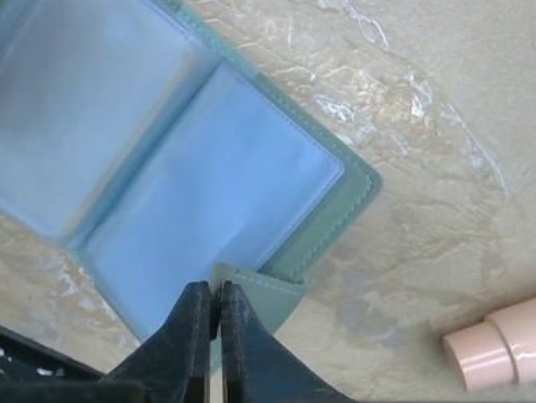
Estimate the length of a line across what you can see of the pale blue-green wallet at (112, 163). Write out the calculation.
Actual size ≈ 9.7 cm
Edge pixels: (48, 237), (221, 39)
Size in pixels = √((221 − 48)² + (237 − 39)²) = 263 px
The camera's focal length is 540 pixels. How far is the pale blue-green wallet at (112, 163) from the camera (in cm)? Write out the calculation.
Depth = focal length × actual size ÷ size in pixels = 540 × 9.7 ÷ 263 = 19.9 cm
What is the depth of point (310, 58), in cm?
20.0
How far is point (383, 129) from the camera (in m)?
0.21
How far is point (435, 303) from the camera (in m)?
0.24
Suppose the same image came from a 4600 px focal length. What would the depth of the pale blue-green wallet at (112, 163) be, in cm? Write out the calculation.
Depth = focal length × actual size ÷ size in pixels = 4600 × 9.7 ÷ 263 = 169.7 cm
